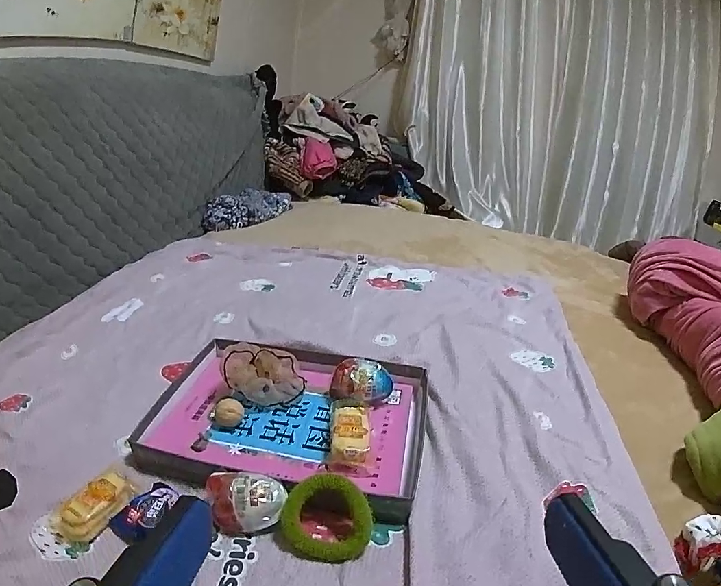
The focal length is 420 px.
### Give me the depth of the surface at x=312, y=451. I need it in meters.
0.431 meters

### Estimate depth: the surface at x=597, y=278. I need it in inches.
46.3 inches

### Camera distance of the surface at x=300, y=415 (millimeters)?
488 millimeters

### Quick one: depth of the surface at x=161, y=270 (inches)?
34.7 inches

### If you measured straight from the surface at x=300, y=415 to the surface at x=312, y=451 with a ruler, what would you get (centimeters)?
6.4 centimeters

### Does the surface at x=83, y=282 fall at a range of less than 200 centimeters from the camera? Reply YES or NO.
YES

